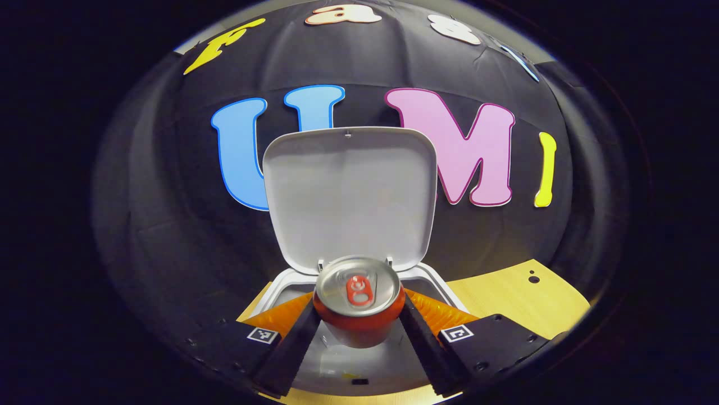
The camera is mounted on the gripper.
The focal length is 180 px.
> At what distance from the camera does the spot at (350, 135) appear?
16 centimetres
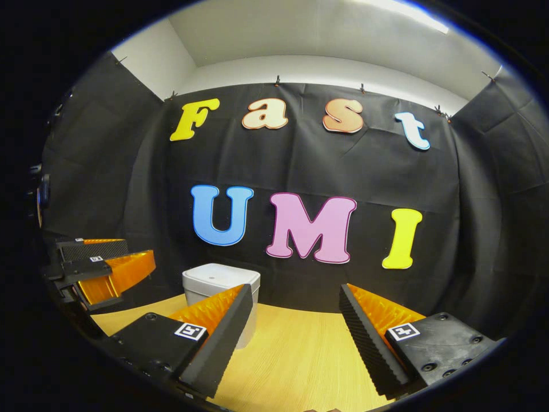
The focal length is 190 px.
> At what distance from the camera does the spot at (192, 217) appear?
84 centimetres
